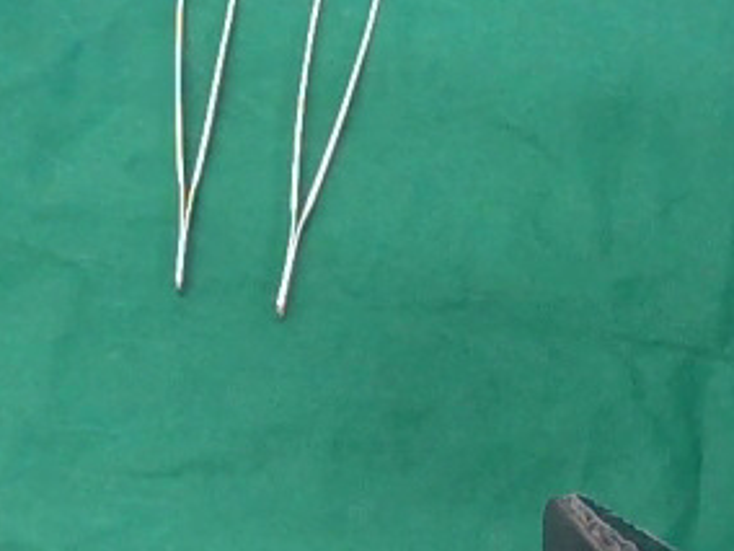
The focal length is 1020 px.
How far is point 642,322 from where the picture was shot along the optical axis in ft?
1.134

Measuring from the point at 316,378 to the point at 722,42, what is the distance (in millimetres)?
185

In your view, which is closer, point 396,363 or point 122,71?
point 396,363

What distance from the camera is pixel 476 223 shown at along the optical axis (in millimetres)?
354

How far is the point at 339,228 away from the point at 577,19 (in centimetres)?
11.3

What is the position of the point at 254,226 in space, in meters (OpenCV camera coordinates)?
(-0.039, -0.016, 0.352)

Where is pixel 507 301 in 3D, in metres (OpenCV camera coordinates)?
(0.047, 0.009, 0.346)

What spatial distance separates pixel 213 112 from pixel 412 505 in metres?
0.152

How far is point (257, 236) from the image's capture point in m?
0.351

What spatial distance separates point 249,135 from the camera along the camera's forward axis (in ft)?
1.183

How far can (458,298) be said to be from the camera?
346 millimetres

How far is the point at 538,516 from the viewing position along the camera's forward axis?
0.327m

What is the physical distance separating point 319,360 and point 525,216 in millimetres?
86

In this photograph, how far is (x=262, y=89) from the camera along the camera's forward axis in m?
0.365

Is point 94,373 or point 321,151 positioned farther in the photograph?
point 321,151

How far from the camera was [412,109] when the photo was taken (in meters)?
0.364

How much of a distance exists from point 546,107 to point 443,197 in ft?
0.160

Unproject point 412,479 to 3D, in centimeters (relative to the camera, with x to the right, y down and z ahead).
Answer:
(1.5, 6.7, 33.0)

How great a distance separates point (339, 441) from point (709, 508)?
12.2 centimetres

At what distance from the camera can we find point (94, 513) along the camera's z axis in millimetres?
325
